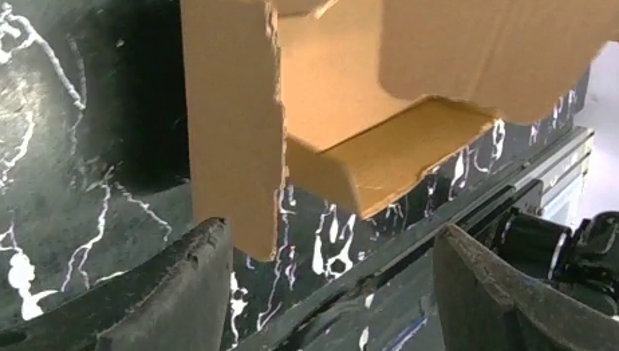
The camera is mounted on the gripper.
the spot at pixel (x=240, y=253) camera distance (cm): 29.0
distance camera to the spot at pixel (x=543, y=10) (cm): 16.7
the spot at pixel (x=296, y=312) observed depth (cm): 34.5
